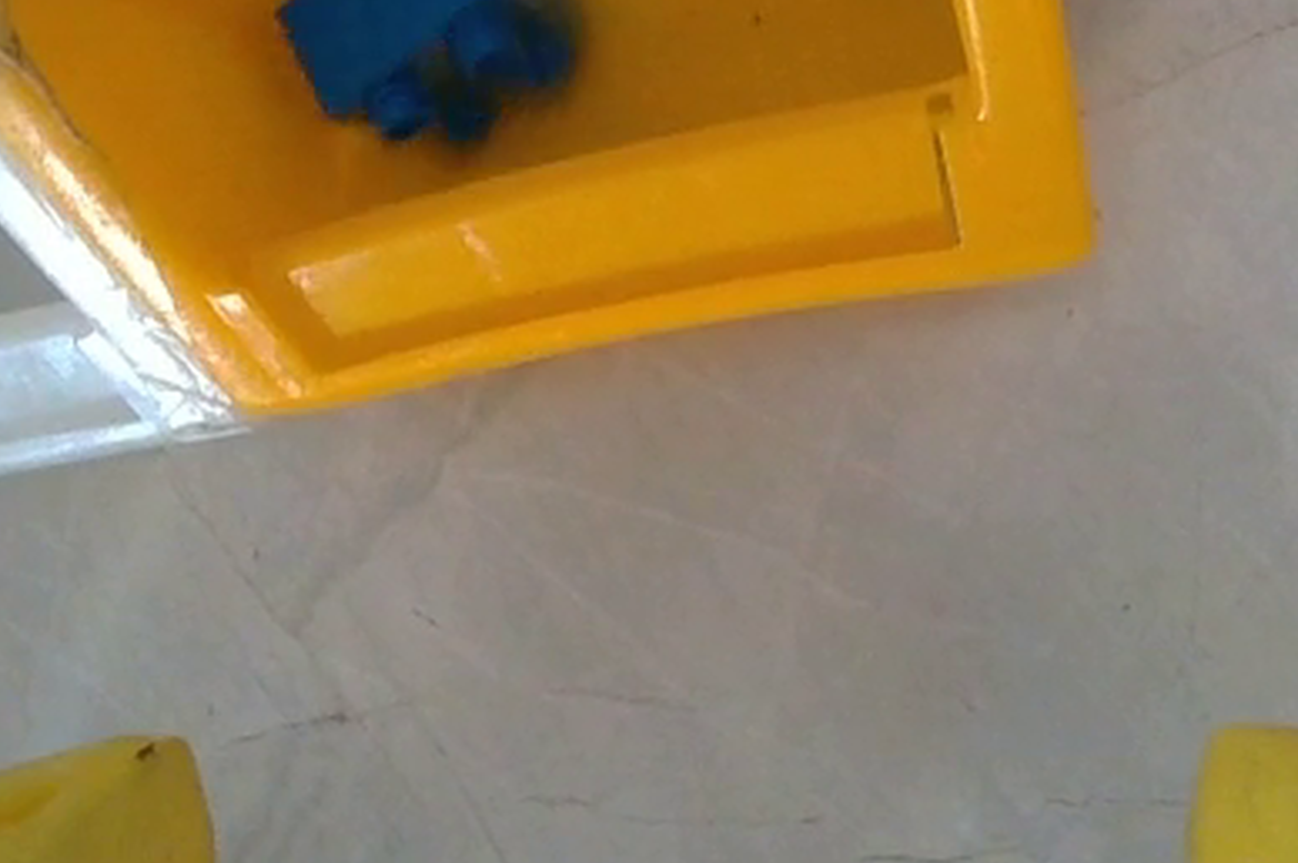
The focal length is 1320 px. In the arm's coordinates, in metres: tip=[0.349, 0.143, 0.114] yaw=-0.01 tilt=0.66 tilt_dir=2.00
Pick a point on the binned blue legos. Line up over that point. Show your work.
Binned blue legos: at (426, 15)
Going straight down, the gripper lands at: (916, 632)
Gap right in the picture ≈ -0.057 m
Gap up in the picture ≈ 0.085 m
Picture right, in the arm's axes = (cos(yaw), sin(yaw)) = (cos(-0.01), sin(-0.01)) = (1.000, -0.010)
Picture up, in the arm's axes = (-sin(yaw), cos(yaw)) = (0.010, 1.000)
Move = gap right * picture right + gap up * picture up = -0.057 * (1.000, -0.010) + 0.085 * (0.010, 1.000) = (-0.056, 0.086) m
Target = tip + move = (0.349, 0.143) + (-0.056, 0.086) = (0.293, 0.229) m
Length of the move = sqrt((-0.056)^2 + 0.086^2) = 0.103 m
Lined up already (within 0.02 m)? 0.103 >= 0.02, so no
